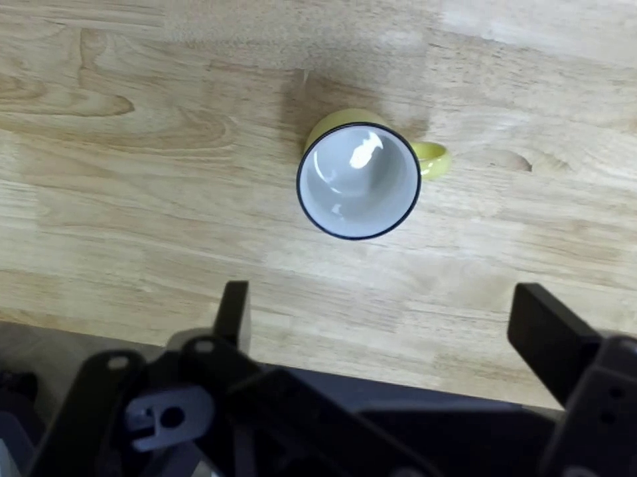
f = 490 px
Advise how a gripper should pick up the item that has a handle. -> Grasp it gently by the rim or the handle and keep it level so it doesn't tip over.
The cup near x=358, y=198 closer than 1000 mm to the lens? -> Yes.
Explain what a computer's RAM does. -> RAM temporarily holds the data and programs that the computer is actively using.
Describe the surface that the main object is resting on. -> A light wooden tabletop
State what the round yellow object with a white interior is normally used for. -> It is normally used for drinking beverages such as coffee or tea.
